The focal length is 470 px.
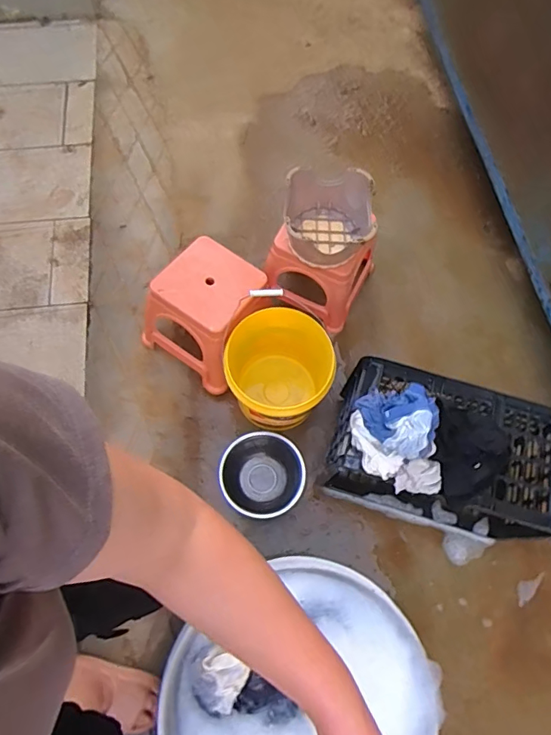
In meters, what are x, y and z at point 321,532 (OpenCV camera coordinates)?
(0.122, 0.435, 1.239)

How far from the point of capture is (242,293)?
1141 mm

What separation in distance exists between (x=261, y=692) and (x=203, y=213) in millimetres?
1401

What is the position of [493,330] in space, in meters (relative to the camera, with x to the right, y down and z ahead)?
(0.672, -0.115, 1.450)

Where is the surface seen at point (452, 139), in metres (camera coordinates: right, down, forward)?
(0.638, -0.820, 1.694)

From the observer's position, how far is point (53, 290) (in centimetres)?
148.1

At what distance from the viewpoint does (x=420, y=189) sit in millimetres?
1685

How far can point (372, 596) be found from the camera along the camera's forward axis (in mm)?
1033

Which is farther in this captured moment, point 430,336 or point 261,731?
point 430,336

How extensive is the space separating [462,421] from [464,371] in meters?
0.577

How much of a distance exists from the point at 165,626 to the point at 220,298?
0.811m

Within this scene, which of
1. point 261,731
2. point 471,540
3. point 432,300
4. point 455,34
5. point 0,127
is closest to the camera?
point 261,731

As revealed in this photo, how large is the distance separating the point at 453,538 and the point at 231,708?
0.680 metres

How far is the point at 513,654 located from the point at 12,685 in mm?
1313

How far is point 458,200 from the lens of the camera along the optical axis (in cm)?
166.2

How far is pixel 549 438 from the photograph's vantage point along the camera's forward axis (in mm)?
1060

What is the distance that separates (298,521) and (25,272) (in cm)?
116.3

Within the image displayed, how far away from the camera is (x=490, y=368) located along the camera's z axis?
1.422 meters

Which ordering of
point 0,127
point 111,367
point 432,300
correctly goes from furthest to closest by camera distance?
point 0,127, point 432,300, point 111,367

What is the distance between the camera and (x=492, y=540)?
124.4cm

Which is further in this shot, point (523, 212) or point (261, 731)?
point (523, 212)

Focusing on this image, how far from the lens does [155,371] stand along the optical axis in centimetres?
137.7

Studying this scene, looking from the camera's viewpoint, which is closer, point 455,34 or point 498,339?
point 498,339
